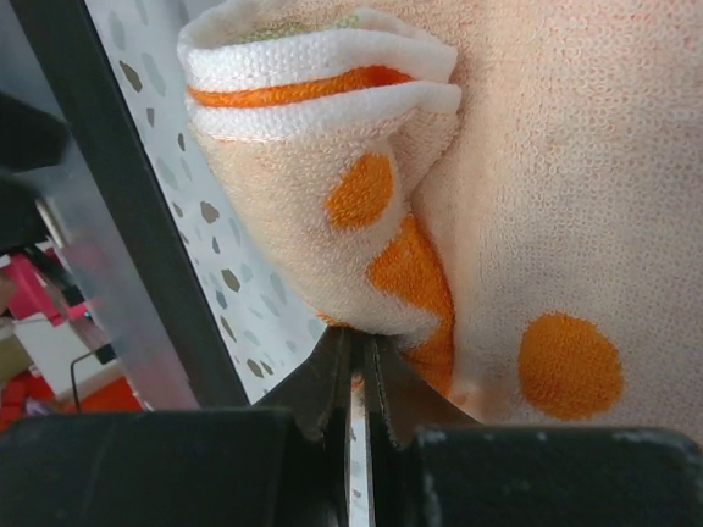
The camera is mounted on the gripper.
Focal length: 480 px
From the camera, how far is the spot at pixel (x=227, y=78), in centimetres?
It's roughly 8.5 centimetres from the lens.
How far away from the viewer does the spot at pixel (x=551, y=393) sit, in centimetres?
The spot at pixel (x=551, y=393) sits about 11.0 centimetres away.
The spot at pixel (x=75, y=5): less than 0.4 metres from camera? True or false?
True.
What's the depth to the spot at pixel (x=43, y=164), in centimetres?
It's 14.4 centimetres away.
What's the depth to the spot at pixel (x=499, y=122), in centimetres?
The camera is 9.4 centimetres from the spot at pixel (x=499, y=122).
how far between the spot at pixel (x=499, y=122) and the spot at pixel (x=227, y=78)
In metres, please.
0.052 metres or so.
